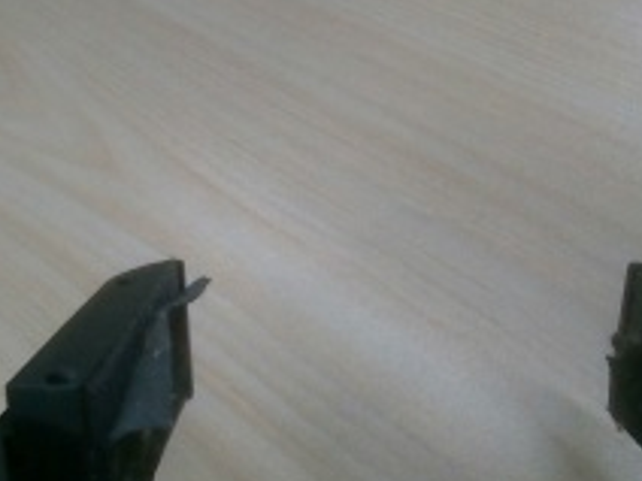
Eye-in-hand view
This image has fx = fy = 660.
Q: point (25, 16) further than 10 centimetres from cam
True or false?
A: True
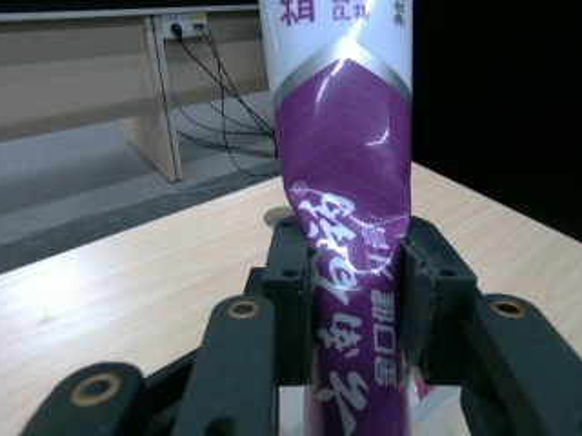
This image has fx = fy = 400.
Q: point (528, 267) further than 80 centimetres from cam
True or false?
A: False
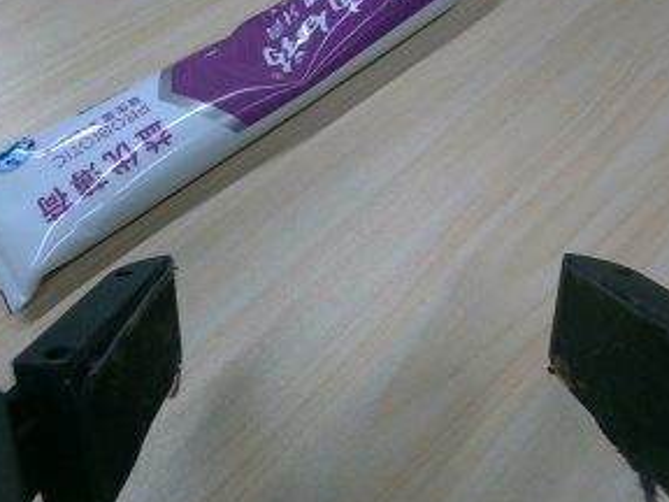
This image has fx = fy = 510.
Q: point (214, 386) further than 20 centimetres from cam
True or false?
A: False
